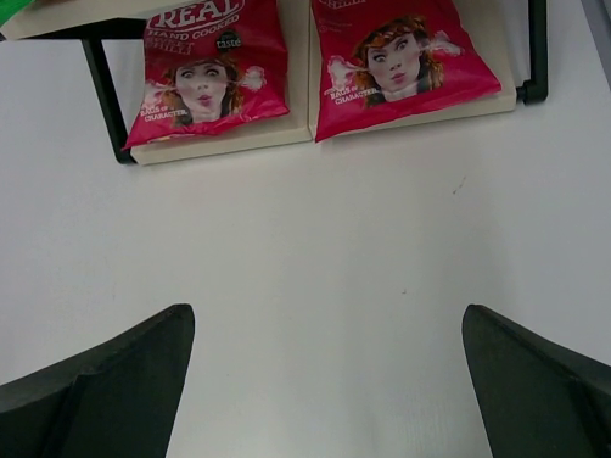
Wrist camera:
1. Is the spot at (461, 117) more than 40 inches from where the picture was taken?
no
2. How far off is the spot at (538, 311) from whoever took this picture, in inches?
I'd say 16.7 inches.
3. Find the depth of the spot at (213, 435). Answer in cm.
45.7 centimeters or so.
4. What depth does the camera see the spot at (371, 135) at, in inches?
It's roughly 21.9 inches from the lens.
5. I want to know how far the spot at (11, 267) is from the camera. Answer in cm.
61.6 centimeters.
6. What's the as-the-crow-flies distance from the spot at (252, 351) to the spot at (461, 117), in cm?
Estimated: 34.0 centimeters.
